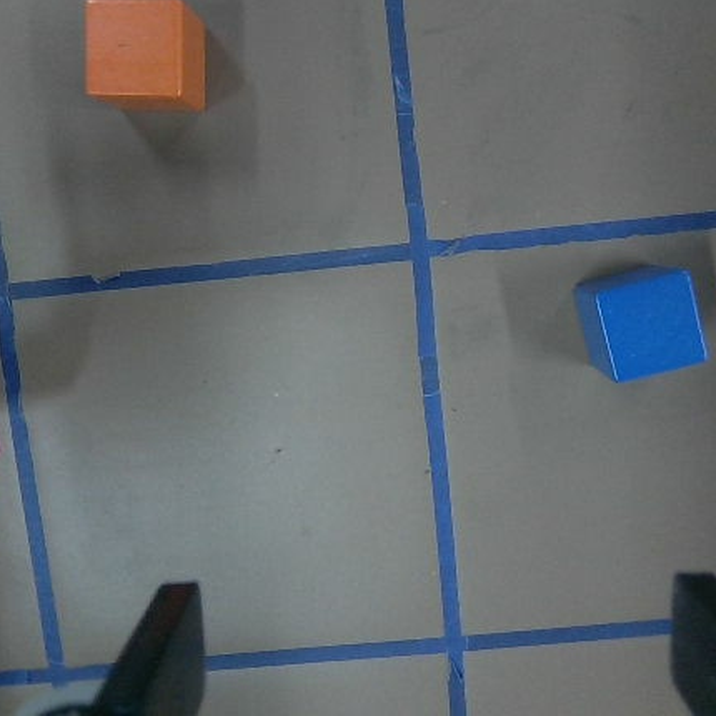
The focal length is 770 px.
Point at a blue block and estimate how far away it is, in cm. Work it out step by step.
Position in the image: (640, 317)
Endpoints: (629, 272), (654, 374)
Apparent span = sqrt((654 - 629)**2 + (374 - 272)**2) = 105 px
True span ~ 5.5 cm
Depth = focal length * true span / apparent span = 770 * 5.5 / 105 = 40.3 cm
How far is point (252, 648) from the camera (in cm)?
47.0
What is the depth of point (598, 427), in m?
0.450
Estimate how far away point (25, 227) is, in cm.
44.7
